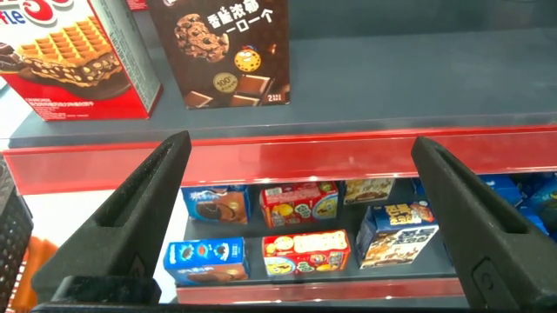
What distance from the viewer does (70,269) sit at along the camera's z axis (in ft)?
0.216

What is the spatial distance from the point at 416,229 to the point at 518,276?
0.381 meters

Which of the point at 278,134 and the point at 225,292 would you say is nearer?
the point at 278,134

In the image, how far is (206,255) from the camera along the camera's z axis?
454mm

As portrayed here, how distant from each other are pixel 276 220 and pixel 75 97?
0.405 meters

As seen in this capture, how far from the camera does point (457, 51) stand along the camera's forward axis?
27.7 centimetres

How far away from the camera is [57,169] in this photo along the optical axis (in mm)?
212

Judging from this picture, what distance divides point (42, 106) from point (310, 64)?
21.8 cm

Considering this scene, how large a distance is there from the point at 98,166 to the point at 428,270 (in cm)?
51.7

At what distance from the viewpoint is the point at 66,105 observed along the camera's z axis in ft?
0.688

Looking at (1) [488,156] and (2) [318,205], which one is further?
(2) [318,205]

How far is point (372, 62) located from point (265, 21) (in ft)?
0.431

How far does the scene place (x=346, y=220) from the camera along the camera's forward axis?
0.558 m

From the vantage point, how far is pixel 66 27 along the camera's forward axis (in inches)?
6.73

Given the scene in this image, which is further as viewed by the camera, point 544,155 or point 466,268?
point 544,155

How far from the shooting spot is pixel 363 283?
0.488 metres

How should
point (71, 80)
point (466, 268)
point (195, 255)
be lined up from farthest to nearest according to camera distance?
point (195, 255)
point (71, 80)
point (466, 268)

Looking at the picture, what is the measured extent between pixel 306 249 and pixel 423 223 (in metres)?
0.178

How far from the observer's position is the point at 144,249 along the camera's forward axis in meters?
0.084

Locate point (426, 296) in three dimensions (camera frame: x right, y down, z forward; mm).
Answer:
(267, 247, 512)

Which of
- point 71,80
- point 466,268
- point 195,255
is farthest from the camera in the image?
point 195,255

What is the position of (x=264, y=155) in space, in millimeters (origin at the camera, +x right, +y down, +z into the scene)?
(-11, -4, 214)

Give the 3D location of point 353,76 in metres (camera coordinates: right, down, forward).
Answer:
(0.067, -0.075, 0.255)
